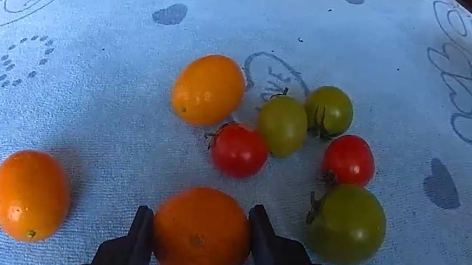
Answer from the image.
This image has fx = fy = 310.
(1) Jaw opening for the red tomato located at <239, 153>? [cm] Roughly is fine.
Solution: About 3 cm.
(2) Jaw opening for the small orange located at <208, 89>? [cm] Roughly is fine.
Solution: About 4 cm.
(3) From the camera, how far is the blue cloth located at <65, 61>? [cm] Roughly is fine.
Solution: About 21 cm.
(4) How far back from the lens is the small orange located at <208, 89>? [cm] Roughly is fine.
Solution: About 16 cm.
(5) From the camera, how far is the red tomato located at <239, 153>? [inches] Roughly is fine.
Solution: About 6 in.
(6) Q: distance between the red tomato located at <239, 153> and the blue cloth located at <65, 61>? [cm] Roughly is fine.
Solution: About 15 cm.
